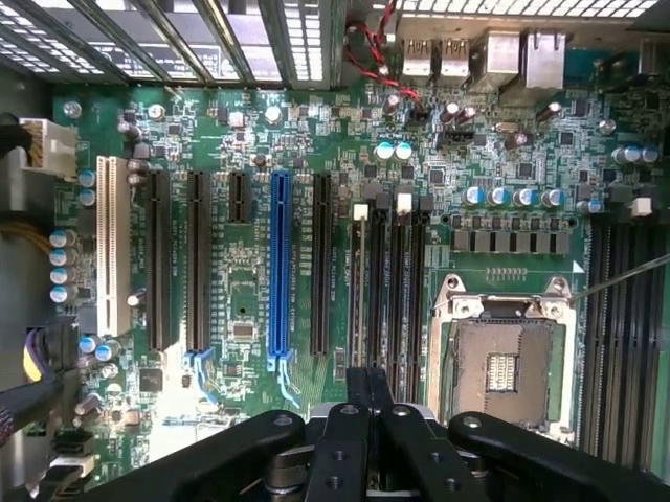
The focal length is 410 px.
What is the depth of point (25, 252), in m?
0.195
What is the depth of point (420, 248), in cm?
20.8
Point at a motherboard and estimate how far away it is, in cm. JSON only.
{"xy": [251, 242], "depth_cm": 21.0}
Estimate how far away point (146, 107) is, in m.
0.205
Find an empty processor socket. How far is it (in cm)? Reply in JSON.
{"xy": [503, 360], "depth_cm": 21.3}
